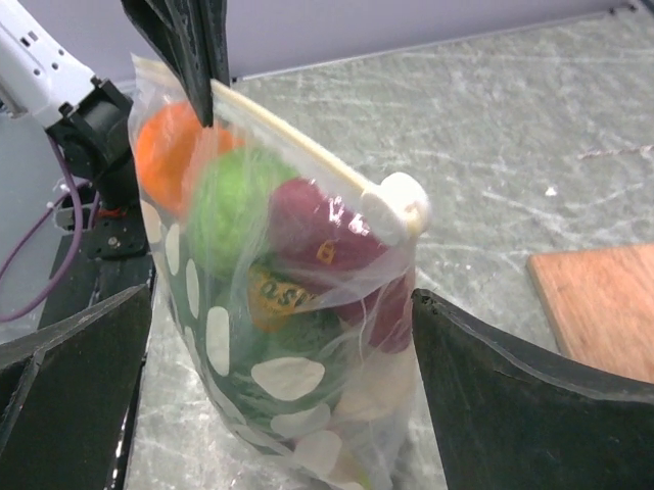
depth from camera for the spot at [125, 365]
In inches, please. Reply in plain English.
The depth is 4.8 inches.
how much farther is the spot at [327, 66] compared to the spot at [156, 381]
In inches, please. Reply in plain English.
11.3 inches, approximately.
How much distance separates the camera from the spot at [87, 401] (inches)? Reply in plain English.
Maybe 4.0 inches.
